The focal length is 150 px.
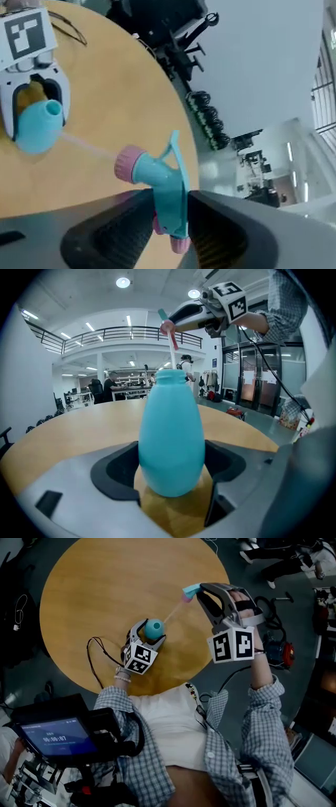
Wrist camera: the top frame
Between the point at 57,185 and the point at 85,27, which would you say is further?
the point at 85,27

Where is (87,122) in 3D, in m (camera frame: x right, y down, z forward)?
(-0.206, -0.028, 0.363)

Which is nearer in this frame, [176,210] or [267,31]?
[176,210]

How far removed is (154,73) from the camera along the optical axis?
0.698 m

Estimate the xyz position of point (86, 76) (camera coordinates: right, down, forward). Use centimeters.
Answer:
(-23.3, -16.2, 38.2)

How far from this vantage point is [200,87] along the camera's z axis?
8.564 ft

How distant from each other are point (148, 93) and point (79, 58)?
308 mm

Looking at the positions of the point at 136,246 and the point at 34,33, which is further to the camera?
the point at 34,33

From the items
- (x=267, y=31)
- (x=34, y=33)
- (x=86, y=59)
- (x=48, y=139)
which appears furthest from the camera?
(x=267, y=31)

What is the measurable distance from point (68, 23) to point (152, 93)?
0.413m

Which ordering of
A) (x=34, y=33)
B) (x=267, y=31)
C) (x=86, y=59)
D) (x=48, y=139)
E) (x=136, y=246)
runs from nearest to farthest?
(x=136, y=246) → (x=34, y=33) → (x=48, y=139) → (x=86, y=59) → (x=267, y=31)

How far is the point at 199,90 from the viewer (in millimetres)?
2661

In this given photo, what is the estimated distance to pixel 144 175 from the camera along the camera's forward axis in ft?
0.357

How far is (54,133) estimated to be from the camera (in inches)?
8.16

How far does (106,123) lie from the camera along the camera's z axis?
1.351 ft

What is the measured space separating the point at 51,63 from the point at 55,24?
10.97 inches

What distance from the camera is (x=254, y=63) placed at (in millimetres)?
2129

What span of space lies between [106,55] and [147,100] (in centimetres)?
22.7

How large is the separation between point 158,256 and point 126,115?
486 millimetres

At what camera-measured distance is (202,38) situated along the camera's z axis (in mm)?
1973

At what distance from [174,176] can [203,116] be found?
2.793m

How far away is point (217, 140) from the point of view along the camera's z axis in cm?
301.3

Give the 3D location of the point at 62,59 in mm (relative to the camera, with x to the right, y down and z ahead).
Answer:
(-279, -190, 323)
